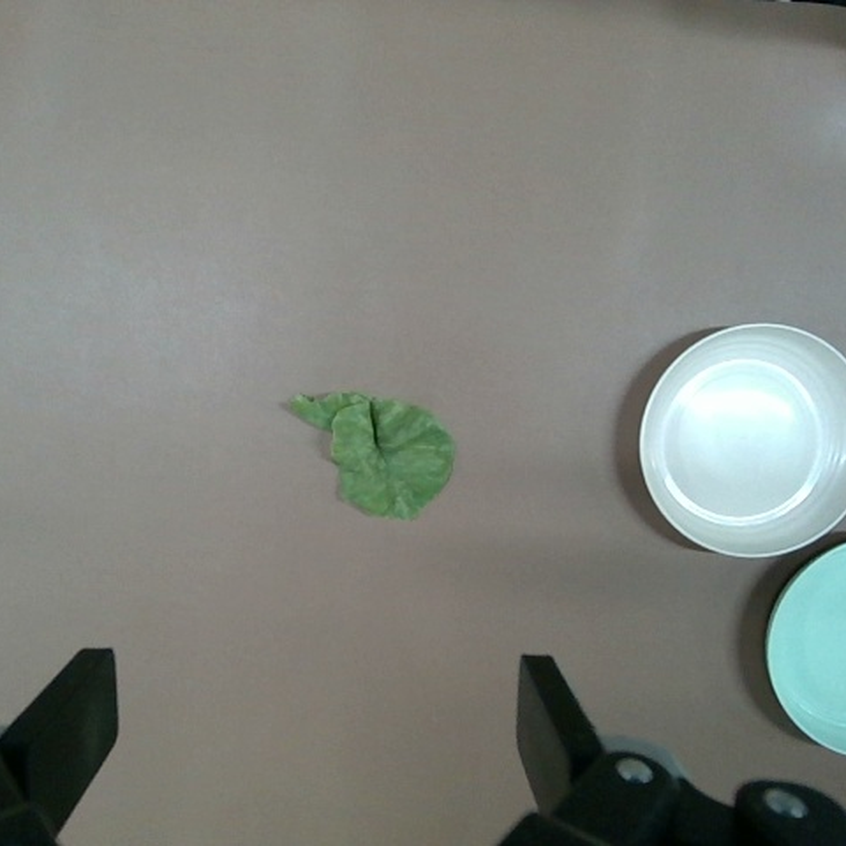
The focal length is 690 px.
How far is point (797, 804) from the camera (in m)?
0.094
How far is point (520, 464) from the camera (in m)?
0.596
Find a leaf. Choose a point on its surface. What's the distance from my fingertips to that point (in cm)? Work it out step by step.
Where the fingertips would meet: pixel (318, 688), depth: about 16.4 cm
Leaf: pixel (379, 453), depth: about 58.3 cm
Ahead = object depth - fingertip depth = 58.3 - 16.4 = 41.9 cm
Right of the fingertips: about 2.6 cm
Down from the fingertips: about -4.3 cm
Straight-line distance = sqrt(ahead^2 + right^2 + down^2) = sqrt(41.9^2 + 2.6^2 + (-4.3)^2) = 42.2 cm
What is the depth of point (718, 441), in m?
0.592
